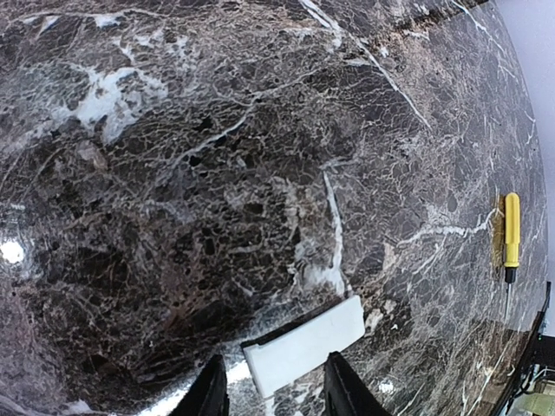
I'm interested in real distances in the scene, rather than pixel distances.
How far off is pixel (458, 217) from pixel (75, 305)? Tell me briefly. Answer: Best guess: 0.239 metres.
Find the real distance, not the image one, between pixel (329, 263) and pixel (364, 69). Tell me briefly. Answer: About 0.107 metres apart.
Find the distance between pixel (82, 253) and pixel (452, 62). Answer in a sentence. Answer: It's about 0.298 metres.
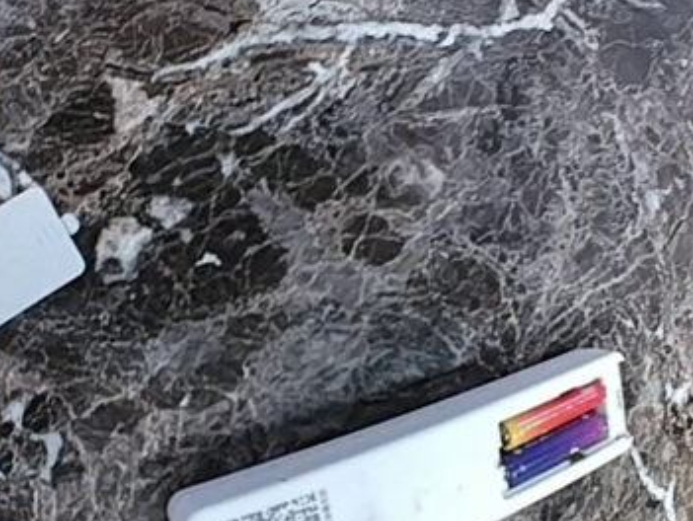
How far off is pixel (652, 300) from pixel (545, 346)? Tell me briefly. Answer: Best guess: 0.063 metres.
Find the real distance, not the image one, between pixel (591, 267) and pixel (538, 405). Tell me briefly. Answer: About 0.066 metres apart.
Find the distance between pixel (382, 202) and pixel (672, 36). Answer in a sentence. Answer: It's about 0.182 metres.
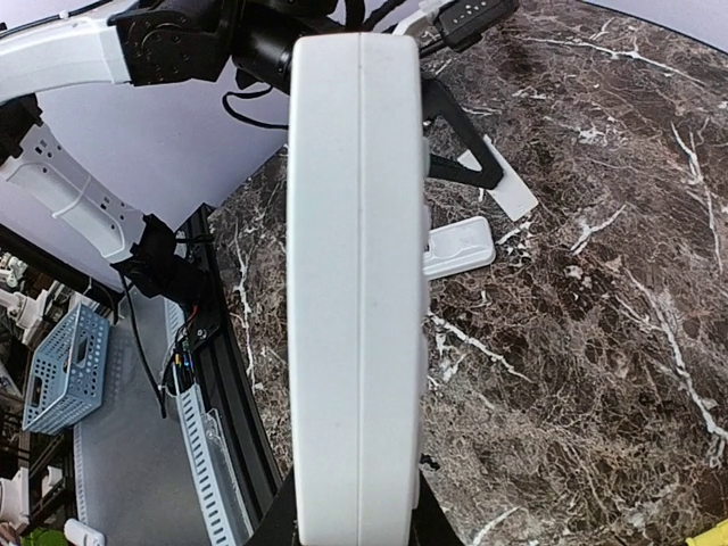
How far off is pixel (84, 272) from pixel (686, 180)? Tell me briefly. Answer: Best guess: 0.941 metres.
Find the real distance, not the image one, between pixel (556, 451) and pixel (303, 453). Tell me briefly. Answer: About 0.259 metres apart.
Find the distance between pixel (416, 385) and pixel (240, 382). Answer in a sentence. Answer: It's about 0.414 metres.
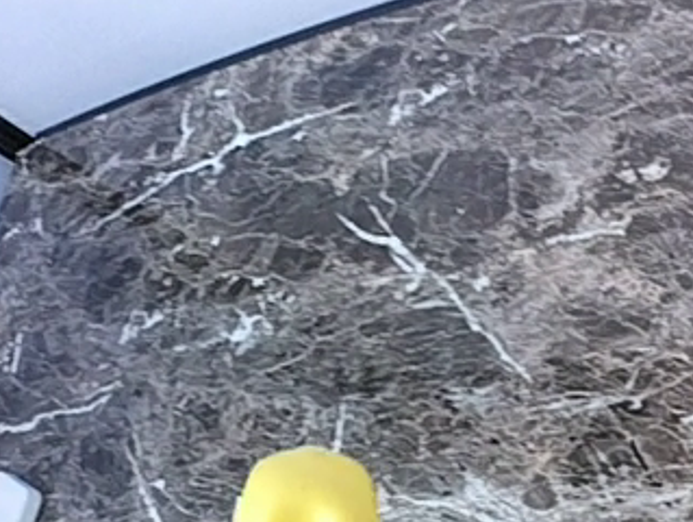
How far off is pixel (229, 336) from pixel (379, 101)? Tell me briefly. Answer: Best guess: 0.183 metres.
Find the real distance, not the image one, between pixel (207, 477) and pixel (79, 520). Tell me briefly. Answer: About 0.122 metres apart.
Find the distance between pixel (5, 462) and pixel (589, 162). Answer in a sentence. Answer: It's about 0.493 metres.
